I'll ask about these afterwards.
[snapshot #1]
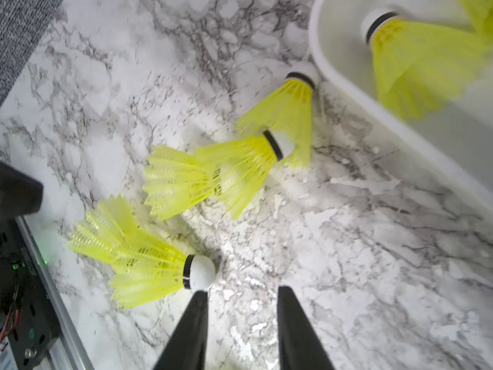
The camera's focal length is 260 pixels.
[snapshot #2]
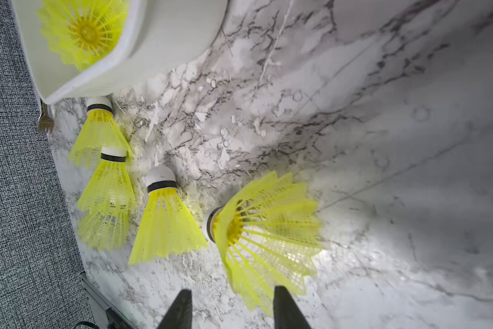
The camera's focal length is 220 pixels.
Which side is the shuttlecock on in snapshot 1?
left
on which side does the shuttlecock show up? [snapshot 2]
left
